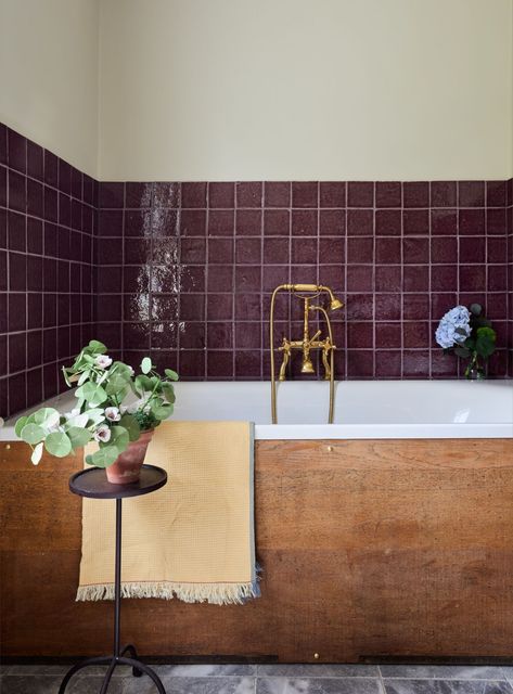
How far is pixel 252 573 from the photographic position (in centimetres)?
154

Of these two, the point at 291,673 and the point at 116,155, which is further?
the point at 116,155

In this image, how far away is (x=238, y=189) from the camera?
8.56 ft

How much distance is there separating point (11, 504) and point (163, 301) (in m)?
1.26

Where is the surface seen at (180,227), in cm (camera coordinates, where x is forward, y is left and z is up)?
(263, 35, 55)

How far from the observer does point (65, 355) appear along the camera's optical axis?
2244mm

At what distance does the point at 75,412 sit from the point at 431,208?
194 cm

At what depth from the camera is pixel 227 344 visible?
2635 mm

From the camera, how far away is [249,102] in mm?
2592

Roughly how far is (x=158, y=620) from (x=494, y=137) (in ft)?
7.83

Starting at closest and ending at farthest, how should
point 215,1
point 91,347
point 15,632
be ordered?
point 91,347 → point 15,632 → point 215,1

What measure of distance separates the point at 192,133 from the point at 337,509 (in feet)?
5.94

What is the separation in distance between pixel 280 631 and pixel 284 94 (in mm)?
2158

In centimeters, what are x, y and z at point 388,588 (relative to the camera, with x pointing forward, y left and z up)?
(159, -36, -67)

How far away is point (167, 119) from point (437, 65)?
4.05 ft

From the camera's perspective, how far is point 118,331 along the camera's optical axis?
2643 millimetres

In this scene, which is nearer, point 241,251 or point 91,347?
point 91,347

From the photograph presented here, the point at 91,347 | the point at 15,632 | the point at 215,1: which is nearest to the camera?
the point at 91,347

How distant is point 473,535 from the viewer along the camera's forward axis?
158 cm

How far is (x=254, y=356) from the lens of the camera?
2637 mm

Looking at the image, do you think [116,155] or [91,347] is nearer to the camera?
[91,347]

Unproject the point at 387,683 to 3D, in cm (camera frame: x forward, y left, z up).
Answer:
(155, -35, -90)

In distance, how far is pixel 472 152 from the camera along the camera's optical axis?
8.54 ft
